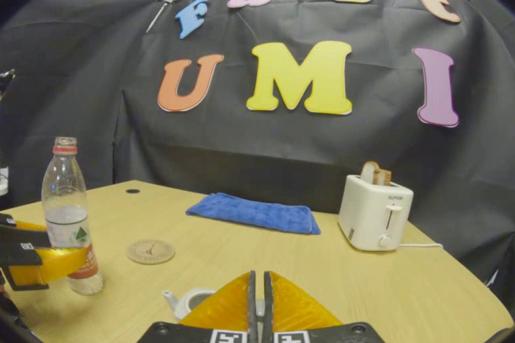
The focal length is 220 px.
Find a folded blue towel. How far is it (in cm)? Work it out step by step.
Position in the image: (254, 212)
Opposite edges: (197, 203), (315, 222)
Size in the image = √((315 − 197)² + (222 − 203)²) = 120 px
Real size ≈ 35.2 cm
Depth = focal length × real size / size in the image = 220 × 35.2 / 120 = 64.5 cm
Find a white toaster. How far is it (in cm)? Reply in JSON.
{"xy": [374, 212], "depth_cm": 43.0}
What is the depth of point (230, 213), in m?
0.60
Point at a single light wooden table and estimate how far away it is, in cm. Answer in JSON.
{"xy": [402, 294], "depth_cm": 27.2}
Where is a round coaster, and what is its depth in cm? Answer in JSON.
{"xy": [150, 251], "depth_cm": 36.2}
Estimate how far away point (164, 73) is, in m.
0.93
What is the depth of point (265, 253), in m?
0.42
